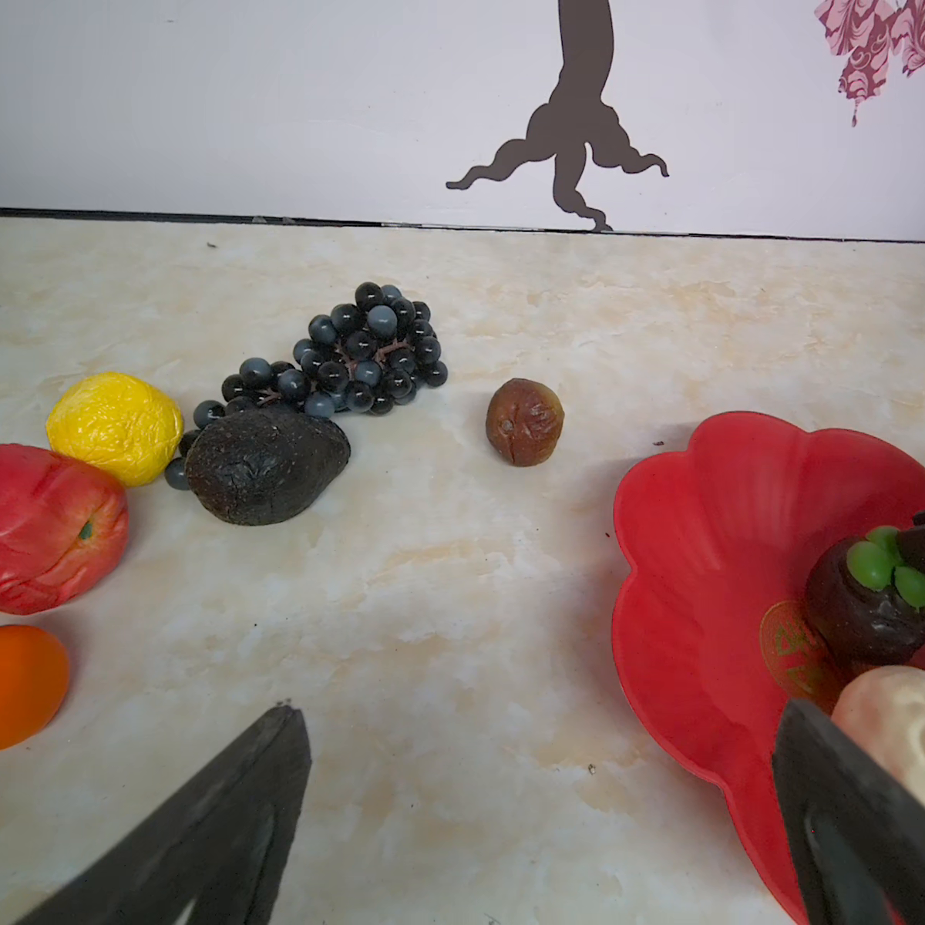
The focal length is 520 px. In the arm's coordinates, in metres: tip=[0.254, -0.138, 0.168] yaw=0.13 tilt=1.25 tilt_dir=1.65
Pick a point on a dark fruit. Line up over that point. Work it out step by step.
Dark fruit: pixel (523, 415)
Going straight down, the gripper lands at: (485, 872)
Offset right in the image ≈ 0.009 m
Offset up in the image ≈ 0.202 m
Image right, in the arm's axes = (cos(yaw), sin(yaw)) = (cos(0.13), sin(0.13)) = (0.992, 0.130)
Image up, in the arm's axes = (-sin(yaw), cos(yaw)) = (-0.130, 0.992)
Move = offset right · image right + offset up · image up = 0.009 · (0.992, 0.130) + 0.202 · (-0.130, 0.992) = (-0.017, 0.202) m
New position = tip + move = (0.254, -0.138) + (-0.017, 0.202) = (0.237, 0.064) m
Distance to move = √((-0.017)² + 0.202²) = 0.203 m
Already lined up (within 0.02 m)? 0.203 ≥ 0.02, so no
